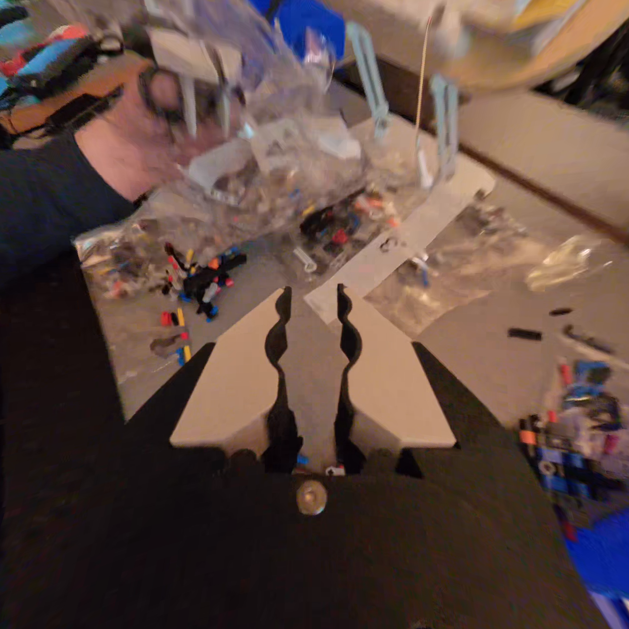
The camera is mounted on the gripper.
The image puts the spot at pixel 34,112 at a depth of 524 mm.
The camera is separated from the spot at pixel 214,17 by 189 mm.
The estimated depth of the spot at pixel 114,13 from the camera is 648 mm.
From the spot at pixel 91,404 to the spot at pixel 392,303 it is 298 mm.
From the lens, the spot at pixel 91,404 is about 240 mm away.
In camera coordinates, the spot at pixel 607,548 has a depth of 138 mm.
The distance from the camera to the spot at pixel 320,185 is 236 mm.
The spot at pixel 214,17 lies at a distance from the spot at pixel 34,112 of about 617 mm.
